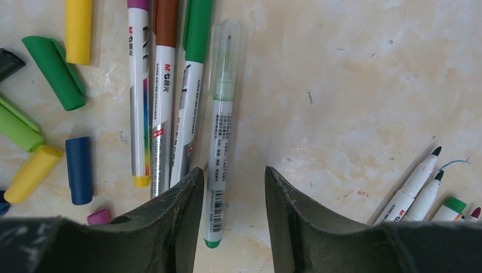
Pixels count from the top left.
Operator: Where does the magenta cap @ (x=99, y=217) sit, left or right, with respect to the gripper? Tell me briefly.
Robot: Hmm, left.
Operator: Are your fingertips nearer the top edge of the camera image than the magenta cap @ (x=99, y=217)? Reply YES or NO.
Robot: YES.
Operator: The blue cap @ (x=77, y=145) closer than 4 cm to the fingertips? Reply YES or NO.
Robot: NO
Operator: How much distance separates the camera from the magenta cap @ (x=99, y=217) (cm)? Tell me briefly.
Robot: That's 14.9 cm.
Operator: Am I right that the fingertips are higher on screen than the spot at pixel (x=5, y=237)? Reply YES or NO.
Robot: YES.
